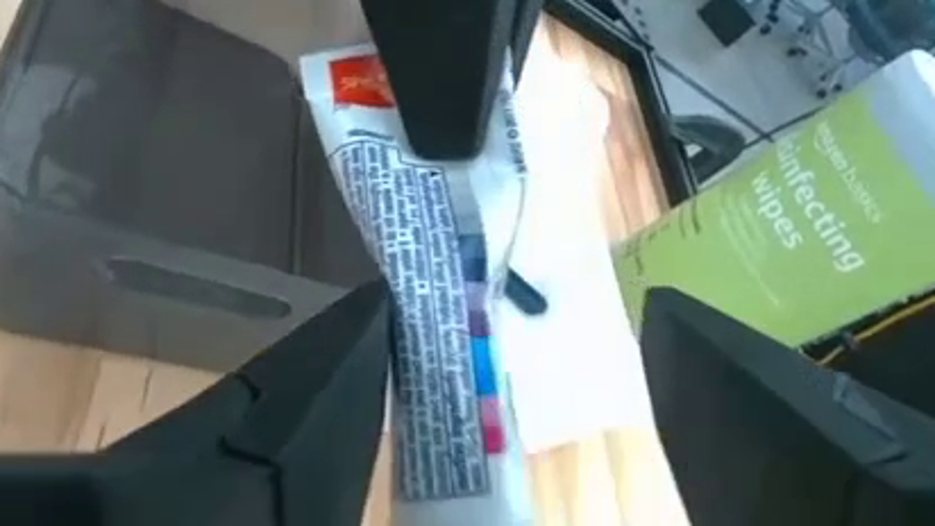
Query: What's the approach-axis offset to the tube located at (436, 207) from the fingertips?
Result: 0.3 inches
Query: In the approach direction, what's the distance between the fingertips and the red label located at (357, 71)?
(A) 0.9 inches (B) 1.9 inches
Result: A
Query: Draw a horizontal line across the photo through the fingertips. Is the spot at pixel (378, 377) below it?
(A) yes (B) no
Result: A
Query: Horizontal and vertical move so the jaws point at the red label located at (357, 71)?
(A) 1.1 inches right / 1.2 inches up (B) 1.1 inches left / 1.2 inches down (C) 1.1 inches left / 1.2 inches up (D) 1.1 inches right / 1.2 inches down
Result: C
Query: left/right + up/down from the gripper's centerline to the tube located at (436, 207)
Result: 0.6 inches left / 0.5 inches up
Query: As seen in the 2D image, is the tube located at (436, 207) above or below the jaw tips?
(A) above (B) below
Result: A
